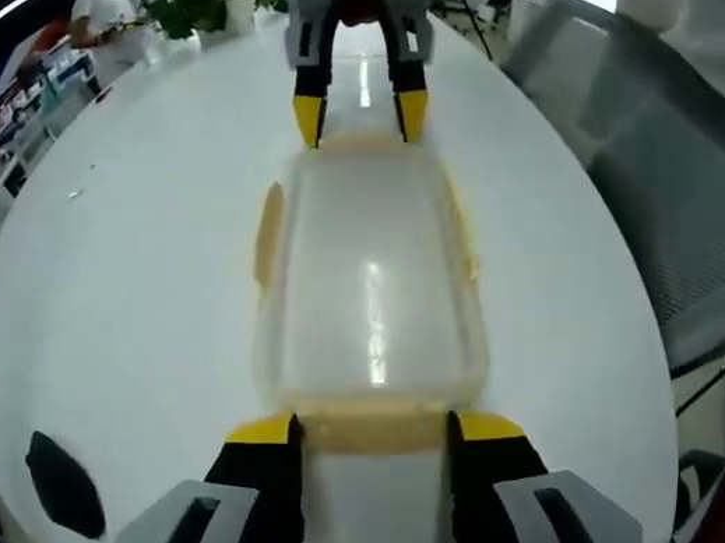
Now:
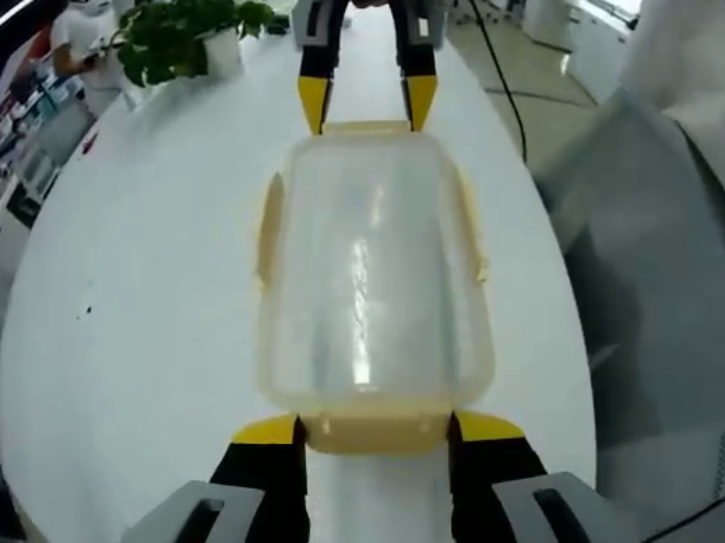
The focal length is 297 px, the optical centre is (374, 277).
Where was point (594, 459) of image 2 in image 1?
[619, 232]
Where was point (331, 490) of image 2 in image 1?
[320, 221]
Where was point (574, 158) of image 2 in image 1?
[528, 46]
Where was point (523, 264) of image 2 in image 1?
[495, 96]
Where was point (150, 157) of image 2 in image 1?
[172, 78]
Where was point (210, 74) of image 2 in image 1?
[227, 30]
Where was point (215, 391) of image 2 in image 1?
[210, 165]
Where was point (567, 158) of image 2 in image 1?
[523, 48]
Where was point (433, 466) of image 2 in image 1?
[441, 195]
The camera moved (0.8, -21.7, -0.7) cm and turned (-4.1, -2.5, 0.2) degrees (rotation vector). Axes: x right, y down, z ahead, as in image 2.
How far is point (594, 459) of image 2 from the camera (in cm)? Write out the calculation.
Same point in image 1: (619, 232)
Lens distortion: too large to triangulate
Depth ≈ 17.5 cm
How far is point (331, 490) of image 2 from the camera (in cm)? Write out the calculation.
Same point in image 1: (320, 221)
Lens distortion: too large to triangulate
Depth ≈ 18.8 cm
